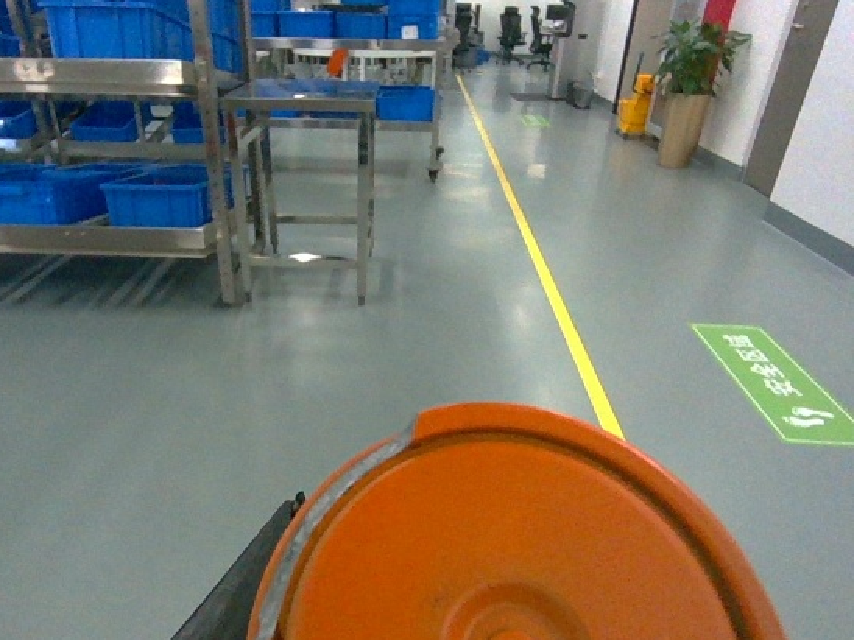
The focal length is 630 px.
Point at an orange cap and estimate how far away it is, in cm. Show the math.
Position in the image: (519, 587)
Edge pixels: (265, 569), (751, 569)
Apparent size = 751 - 265 = 486 px
Physical size ≈ 5.5 cm
Depth = focal length × physical size / apparent size = 630 × 5.5 / 486 = 7.1 cm
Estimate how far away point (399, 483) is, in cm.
7.5
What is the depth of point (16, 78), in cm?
198.0
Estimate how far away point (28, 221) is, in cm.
230.5
